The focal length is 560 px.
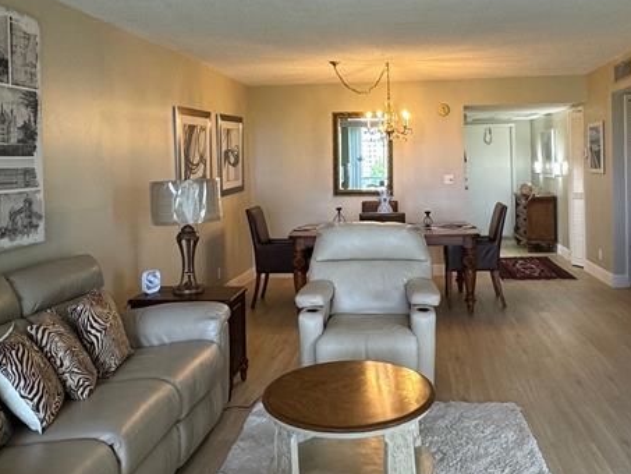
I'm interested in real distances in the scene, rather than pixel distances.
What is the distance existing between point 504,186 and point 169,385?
27.8ft

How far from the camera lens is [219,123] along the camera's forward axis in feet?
20.0

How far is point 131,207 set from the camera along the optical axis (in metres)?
4.28

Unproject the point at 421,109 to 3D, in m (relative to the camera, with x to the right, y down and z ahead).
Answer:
(1.32, -1.59, 6.77)

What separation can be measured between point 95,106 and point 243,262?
3.43 m

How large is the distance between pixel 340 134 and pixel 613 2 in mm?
4017

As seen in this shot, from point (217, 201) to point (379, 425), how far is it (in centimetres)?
215

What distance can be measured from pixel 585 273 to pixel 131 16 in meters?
5.67

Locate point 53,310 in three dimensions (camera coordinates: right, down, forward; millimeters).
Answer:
(-1222, 327, 2857)

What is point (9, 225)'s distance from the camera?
3050mm

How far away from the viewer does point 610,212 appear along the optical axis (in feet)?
19.1

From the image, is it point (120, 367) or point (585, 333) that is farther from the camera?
point (585, 333)

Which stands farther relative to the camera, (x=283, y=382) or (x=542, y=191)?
(x=542, y=191)

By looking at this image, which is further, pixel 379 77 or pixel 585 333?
pixel 379 77

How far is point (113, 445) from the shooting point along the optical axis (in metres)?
2.22

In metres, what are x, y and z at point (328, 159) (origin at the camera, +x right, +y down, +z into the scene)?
(0.17, -1.00, 7.10)

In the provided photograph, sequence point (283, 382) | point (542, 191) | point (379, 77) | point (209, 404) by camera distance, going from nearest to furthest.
point (283, 382) < point (209, 404) < point (379, 77) < point (542, 191)

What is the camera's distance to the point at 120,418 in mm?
2304

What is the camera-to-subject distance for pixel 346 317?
3.64 meters

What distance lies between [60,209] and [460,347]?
2918 mm

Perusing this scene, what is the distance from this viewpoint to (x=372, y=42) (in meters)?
4.51

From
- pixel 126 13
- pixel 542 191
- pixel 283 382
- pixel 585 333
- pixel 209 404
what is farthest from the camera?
pixel 542 191

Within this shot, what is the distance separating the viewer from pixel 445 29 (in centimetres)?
406
